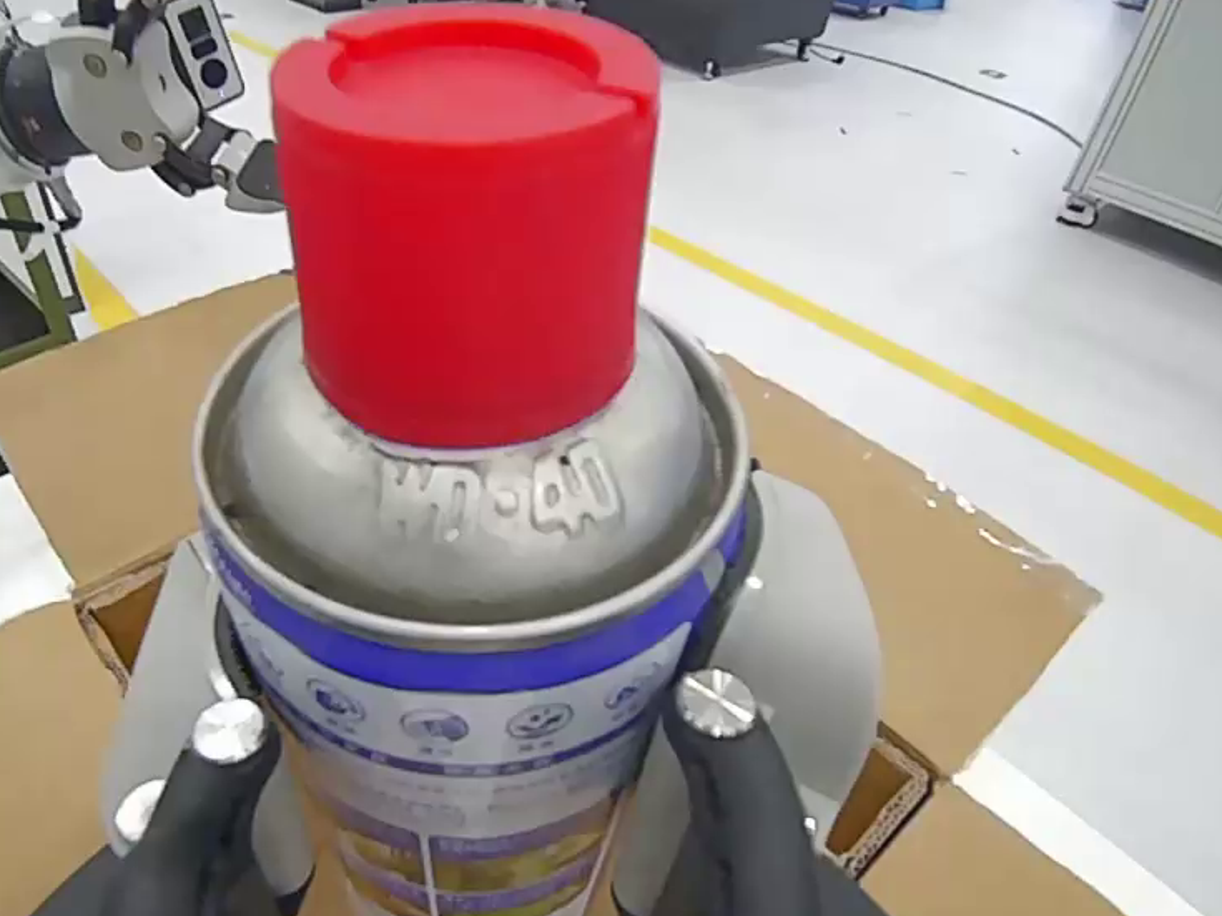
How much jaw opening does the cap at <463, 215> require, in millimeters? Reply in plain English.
The cap at <463, 215> has a width of 30mm.
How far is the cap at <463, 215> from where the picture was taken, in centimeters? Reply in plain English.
Seen from the camera, the cap at <463, 215> lies at a depth of 5.9cm.
